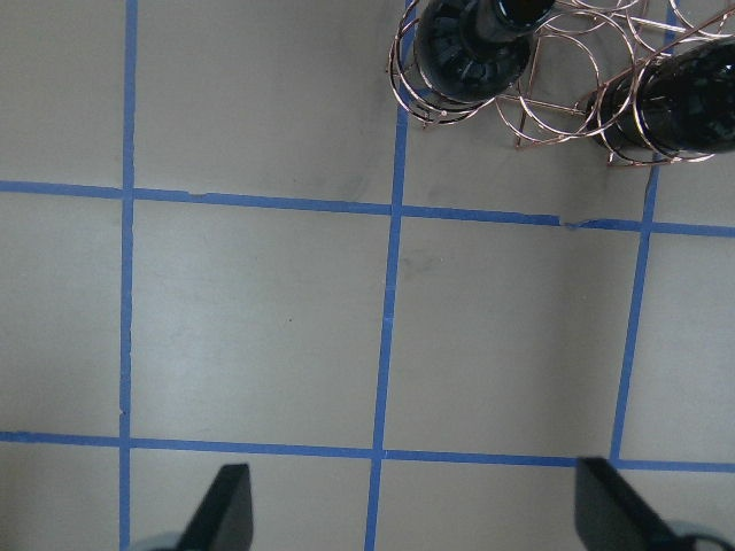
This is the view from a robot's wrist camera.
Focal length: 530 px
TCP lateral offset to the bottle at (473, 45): 0.04 meters to the right.
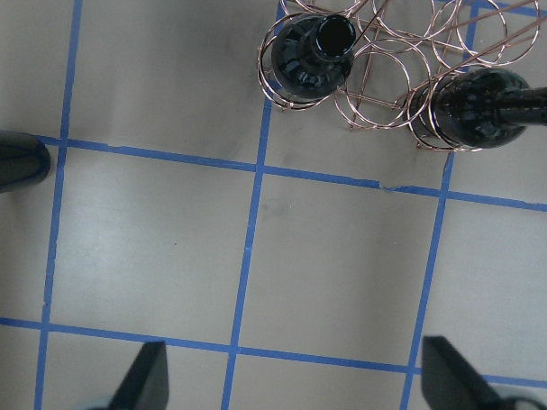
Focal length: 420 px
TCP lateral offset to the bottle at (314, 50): 0.02 meters to the right.
